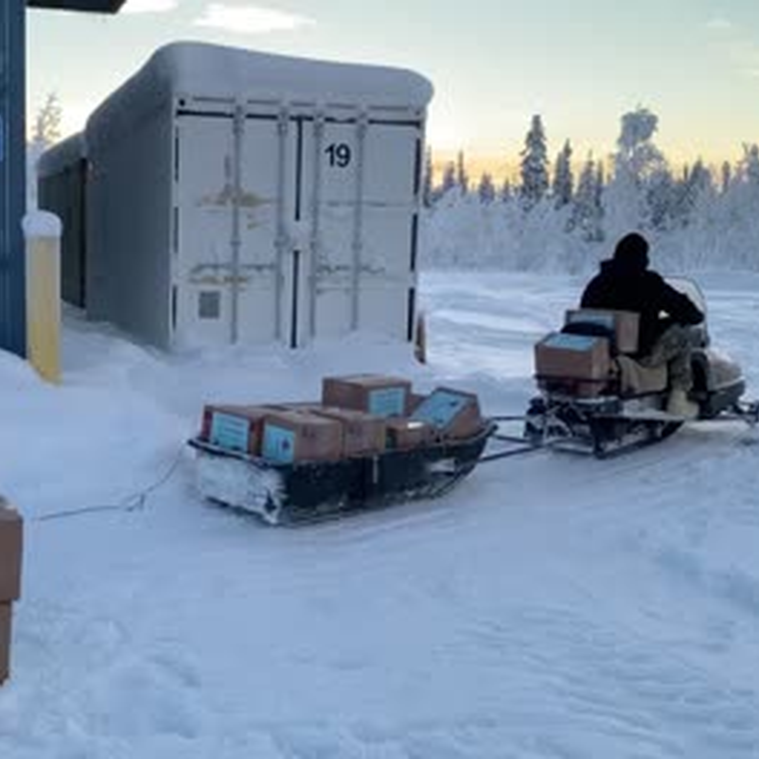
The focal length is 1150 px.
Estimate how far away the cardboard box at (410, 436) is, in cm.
729.3
